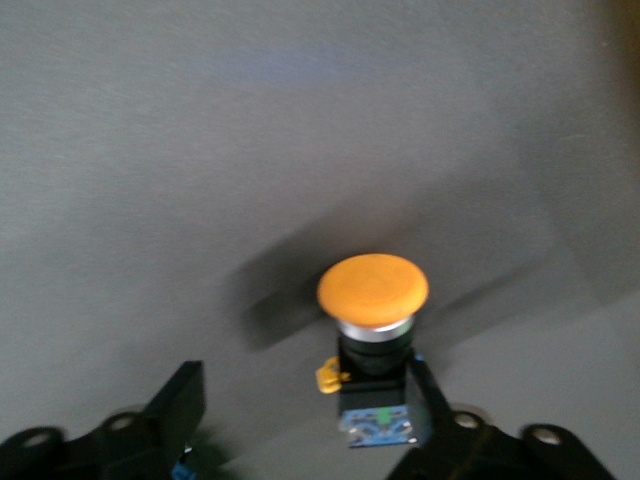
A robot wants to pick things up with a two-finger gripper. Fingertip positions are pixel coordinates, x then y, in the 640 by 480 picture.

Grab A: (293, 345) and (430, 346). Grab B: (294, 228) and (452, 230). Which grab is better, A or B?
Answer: A

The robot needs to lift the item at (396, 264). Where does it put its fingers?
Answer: [[293, 340], [431, 337]]

